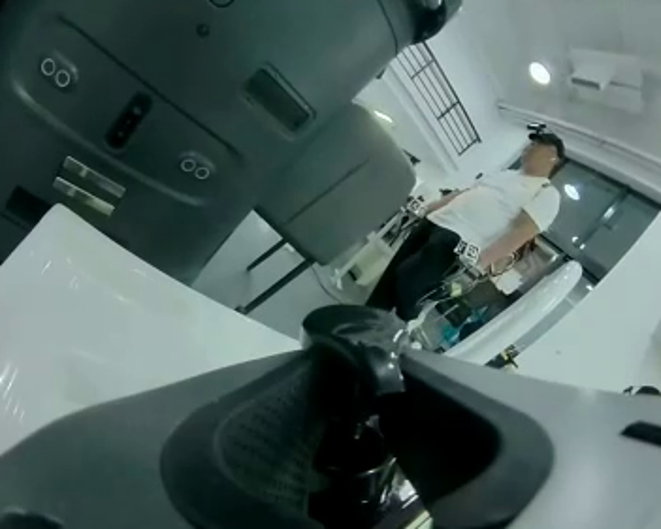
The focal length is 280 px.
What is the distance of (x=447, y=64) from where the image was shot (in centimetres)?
421.0

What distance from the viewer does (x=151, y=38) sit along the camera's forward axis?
0.235 metres

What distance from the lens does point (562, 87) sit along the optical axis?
3.417 metres

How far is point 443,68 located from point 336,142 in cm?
537.9

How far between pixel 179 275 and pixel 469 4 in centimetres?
606.3

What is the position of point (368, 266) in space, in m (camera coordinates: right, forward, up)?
(0.322, 2.426, -0.020)

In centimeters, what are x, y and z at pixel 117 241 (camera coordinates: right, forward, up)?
(-36.3, 42.4, 2.6)

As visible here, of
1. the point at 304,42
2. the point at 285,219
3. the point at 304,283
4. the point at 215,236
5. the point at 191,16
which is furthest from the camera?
the point at 304,283

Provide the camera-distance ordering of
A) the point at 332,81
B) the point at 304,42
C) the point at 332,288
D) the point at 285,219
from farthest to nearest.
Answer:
the point at 332,288, the point at 285,219, the point at 332,81, the point at 304,42

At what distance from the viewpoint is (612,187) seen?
11.175 ft

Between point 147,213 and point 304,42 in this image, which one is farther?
point 147,213

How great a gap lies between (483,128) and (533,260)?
3.166m

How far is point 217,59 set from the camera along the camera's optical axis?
0.930ft

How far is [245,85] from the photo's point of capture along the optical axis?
324 millimetres

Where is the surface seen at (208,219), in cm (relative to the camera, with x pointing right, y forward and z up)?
(-21.6, 47.5, 7.5)

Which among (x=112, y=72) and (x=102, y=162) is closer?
(x=112, y=72)

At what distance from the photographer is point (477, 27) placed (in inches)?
146.85

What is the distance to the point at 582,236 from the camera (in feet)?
12.170

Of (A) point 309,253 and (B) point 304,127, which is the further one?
(A) point 309,253

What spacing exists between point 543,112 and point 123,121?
6.538m

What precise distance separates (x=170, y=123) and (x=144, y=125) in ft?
0.118

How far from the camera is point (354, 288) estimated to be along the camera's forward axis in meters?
2.272

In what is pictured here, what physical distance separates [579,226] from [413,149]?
3.541 metres
